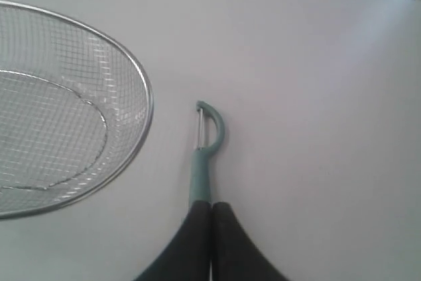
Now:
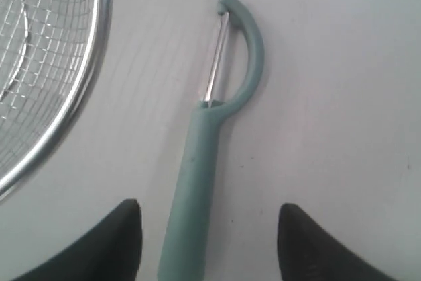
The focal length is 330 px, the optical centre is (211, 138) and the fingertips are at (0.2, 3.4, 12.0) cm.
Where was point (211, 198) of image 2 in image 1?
[210, 193]
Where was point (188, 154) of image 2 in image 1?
[193, 173]
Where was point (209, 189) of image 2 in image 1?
[208, 187]
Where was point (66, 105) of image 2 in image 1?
[140, 136]
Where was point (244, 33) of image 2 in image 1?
[212, 118]
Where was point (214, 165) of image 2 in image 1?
[208, 176]
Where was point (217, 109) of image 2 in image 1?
[205, 150]
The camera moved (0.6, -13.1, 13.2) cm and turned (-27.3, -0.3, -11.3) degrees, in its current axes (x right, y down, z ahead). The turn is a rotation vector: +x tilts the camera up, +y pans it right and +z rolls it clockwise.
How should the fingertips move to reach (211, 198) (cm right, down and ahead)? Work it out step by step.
In image 1: (210, 193)
Lens distortion: small
Without the rotation = (210, 193) rotated by (27.3, 0.3, 11.3) degrees = (217, 32)
Shift in y = 32 - 198 = -166 px
Pixels from centre = 32 - 138 = -106 px
Depth = (focal length * move down - pixels from centre * move ahead) / shift = (330 * (-13.1) - (-106) * 13.2) / (-166) = (-4323 - (-1399.2)) / (-166) = -2923.8 / (-166) = 17.6 cm
Right of the camera = (x - centre x) * depth / focal length = (211 - 211) * 17.6 / 330 = 0.0 cm
Down from the camera = (y - centre y) * depth / focal length = (198 - 138) * 17.6 / 330 = 3.2 cm
Offset = (right, down, depth) - fingertips = (0.0, 3.2, 17.6) - (0.2, 3.4, 12.0) = (-0.2, -0.2, 5.6) cm
If I closed now, would that point be between the fingertips? no
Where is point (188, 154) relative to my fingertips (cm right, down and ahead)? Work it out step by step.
In image 1: (193, 173)
Lens distortion: small
Without the rotation = (193, 173) rotated by (27.3, 0.3, 11.3) degrees = (203, 6)
Shift in y = 6 - 154 = -148 px
Pixels from centre = 6 - 138 = -132 px
Depth = (focal length * move down - pixels from centre * move ahead) / shift = (330 * (-13.1) - (-132) * 13.2) / (-148) = (-4323 - (-1742.4)) / (-148) = -2580.6 / (-148) = 17.4 cm
Right of the camera = (x - centre x) * depth / focal length = (188 - 211) * 17.4 / 330 = -1.2 cm
Down from the camera = (y - centre y) * depth / focal length = (154 - 138) * 17.4 / 330 = 0.8 cm
Offset = (right, down, depth) - fingertips = (-1.2, 0.8, 17.4) - (0.2, 3.4, 12.0) = (-1.4, -2.6, 5.4) cm
If I closed now, would that point be between the fingertips? no
